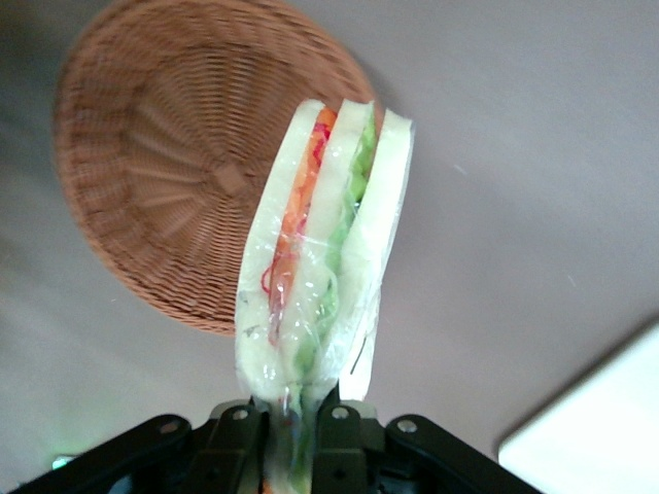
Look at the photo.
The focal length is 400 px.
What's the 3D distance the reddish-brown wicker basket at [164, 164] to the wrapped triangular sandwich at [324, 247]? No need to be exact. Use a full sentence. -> The direct distance between the reddish-brown wicker basket at [164, 164] and the wrapped triangular sandwich at [324, 247] works out to 0.29 m.
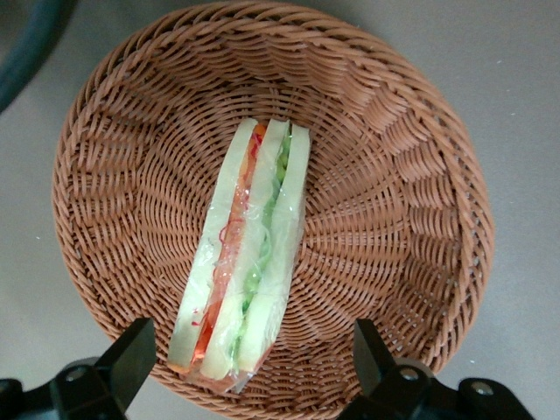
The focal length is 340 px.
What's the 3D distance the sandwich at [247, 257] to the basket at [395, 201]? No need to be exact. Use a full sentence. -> The direct distance between the sandwich at [247, 257] and the basket at [395, 201] works out to 0.11 m.
